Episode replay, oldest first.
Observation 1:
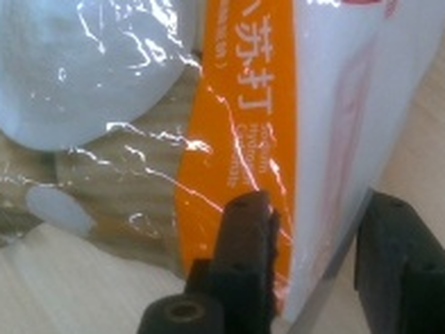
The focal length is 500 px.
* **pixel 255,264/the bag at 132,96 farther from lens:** The bag at 132,96
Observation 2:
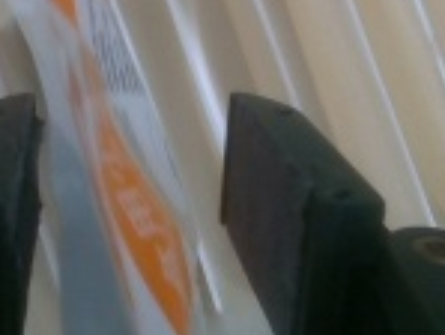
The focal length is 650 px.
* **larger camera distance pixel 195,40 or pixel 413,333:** Pixel 195,40
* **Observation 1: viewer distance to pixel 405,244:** 7.9 cm
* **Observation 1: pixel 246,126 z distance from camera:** 14.4 cm
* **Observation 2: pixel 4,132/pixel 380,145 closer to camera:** Pixel 4,132
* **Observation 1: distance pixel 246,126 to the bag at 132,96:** 4.1 cm
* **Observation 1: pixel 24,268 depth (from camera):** 20.7 cm
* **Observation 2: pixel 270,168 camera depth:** 9.1 cm
